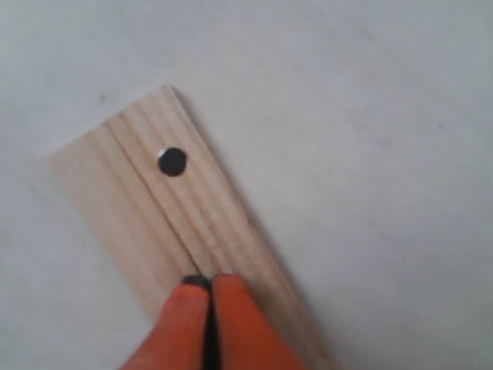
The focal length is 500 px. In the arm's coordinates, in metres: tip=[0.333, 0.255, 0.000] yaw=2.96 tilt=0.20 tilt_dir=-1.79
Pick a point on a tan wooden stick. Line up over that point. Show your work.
Tan wooden stick: pixel (187, 221)
Where the gripper would land: (211, 291)
Gap right in the image ≈ -0.007 m
Gap up in the image ≈ 0.019 m
Image right, in the arm's axes = (cos(yaw), sin(yaw)) = (cos(2.96), sin(2.96)) = (-0.984, 0.181)
Image up, in the arm's axes = (-sin(yaw), cos(yaw)) = (-0.181, -0.984)
Move = gap right × image right + gap up × image up = -0.007 × (-0.984, 0.181) + 0.019 × (-0.181, -0.984) = (0.003, -0.020) m
Target = tip + move = (0.333, 0.255) + (0.003, -0.020) = (0.336, 0.235) m
Length of the move = √(0.003² + (-0.020)²) = 0.02022 m
Lined up already (within 0.02 m)? 0.02022 ≥ 0.02, so no
